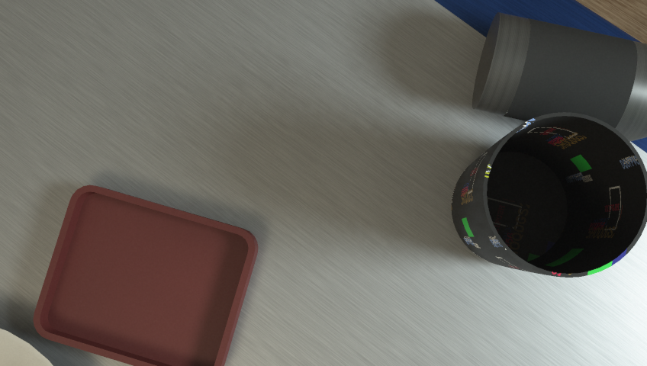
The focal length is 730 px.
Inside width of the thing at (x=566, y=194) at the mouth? 6 cm
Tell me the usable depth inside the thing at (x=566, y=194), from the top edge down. 10 cm
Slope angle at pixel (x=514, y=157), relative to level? 0°
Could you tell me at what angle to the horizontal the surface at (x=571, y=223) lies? 88°
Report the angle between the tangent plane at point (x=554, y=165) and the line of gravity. 2°
